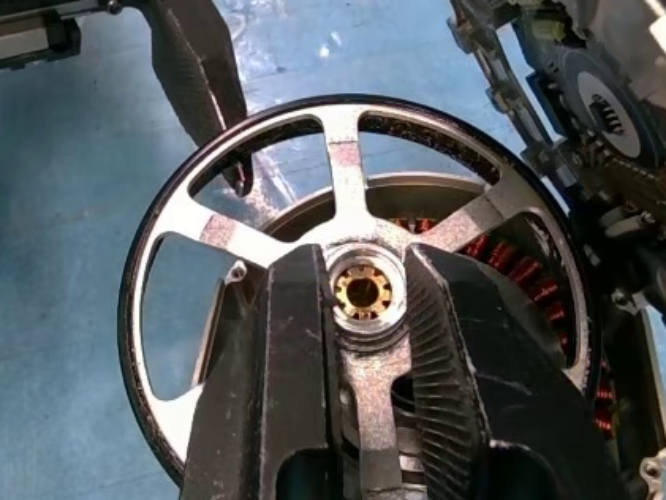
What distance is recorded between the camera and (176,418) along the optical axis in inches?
3.86

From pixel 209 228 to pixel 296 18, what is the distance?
156mm

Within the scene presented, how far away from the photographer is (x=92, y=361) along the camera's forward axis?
158 millimetres

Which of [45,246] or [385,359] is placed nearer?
[385,359]

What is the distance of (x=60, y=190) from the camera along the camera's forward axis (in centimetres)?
18.9

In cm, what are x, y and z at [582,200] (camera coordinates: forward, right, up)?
(11.2, 4.4, 0.9)

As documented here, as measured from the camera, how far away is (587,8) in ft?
0.276

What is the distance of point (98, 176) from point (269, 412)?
0.151 metres

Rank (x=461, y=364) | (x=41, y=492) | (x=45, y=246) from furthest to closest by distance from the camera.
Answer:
(x=45, y=246) > (x=41, y=492) > (x=461, y=364)

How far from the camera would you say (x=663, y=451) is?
0.118 m

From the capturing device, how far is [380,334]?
0.341 ft

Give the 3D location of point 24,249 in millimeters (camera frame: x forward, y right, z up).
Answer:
(177, -90, 0)

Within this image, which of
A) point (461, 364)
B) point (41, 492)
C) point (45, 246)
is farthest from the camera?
point (45, 246)

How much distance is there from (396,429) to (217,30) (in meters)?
0.096

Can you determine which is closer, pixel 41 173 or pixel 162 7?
pixel 162 7

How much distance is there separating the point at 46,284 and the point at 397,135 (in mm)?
111

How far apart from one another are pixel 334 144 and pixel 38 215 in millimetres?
115

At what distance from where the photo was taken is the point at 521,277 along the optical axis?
110 millimetres

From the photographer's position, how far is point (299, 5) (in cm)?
24.1

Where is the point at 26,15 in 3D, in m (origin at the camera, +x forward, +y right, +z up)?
(0.152, -0.079, 0.061)

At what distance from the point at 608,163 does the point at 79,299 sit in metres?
0.134

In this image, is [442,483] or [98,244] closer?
[442,483]

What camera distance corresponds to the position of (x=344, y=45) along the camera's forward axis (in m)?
0.227
